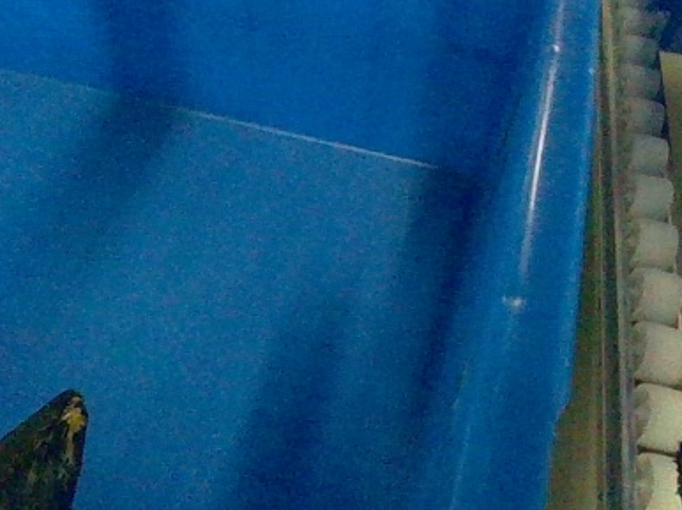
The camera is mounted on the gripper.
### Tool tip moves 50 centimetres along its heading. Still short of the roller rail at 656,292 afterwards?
no

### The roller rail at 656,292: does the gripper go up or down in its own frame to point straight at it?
down

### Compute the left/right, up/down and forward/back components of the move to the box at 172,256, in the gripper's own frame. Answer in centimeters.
left by 7.7, then down by 10.4, then forward by 21.7

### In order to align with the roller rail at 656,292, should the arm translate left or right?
right

